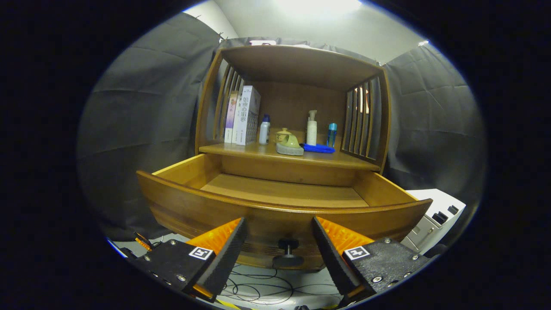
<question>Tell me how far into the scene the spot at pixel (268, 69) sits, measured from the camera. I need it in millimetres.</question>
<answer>The depth is 461 millimetres.</answer>
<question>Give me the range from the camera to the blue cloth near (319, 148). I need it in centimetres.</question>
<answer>Looks like 51.8 centimetres.</answer>
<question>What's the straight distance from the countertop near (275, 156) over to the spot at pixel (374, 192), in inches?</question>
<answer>approx 11.9 inches</answer>
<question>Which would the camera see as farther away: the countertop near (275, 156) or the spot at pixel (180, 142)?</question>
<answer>The spot at pixel (180, 142) is the more distant one.</answer>
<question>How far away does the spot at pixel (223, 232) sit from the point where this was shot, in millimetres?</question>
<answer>Depth: 108 millimetres.</answer>
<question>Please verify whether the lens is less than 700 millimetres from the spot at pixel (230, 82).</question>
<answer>yes</answer>
